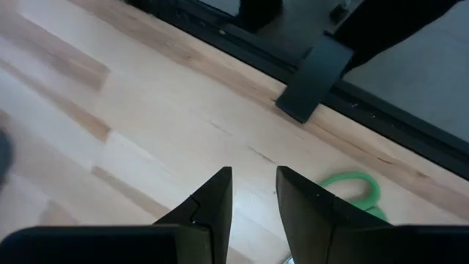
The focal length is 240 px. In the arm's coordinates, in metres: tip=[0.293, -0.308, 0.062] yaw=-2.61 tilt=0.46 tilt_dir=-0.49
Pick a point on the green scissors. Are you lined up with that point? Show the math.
Green scissors: at (342, 176)
Where the gripper would land: (273, 162)
Offset right in the picture ≈ 0.048 m
Offset up in the picture ≈ -0.009 m
Picture right, in the arm's axes = (cos(yaw), sin(yaw)) = (cos(-2.61), sin(-2.61)) = (-0.862, -0.507)
Picture up, in the arm's axes = (-sin(yaw), cos(yaw)) = (0.507, -0.862)
Move = offset right · picture right + offset up · picture up = 0.048 · (-0.862, -0.507) + (-0.009) · (0.507, -0.862) = (-0.046, -0.017) m
Goal = tip + move = (0.293, -0.308) + (-0.046, -0.017) = (0.247, -0.325) m
Distance to move = √((-0.046)² + (-0.017)²) = 0.049 m
Lined up (within 0.02 m)? 0.049 ≥ 0.02, so no
